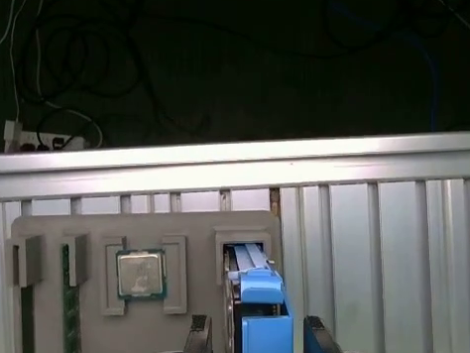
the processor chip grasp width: 3cm
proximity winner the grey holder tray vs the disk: the disk
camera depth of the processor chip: 29cm
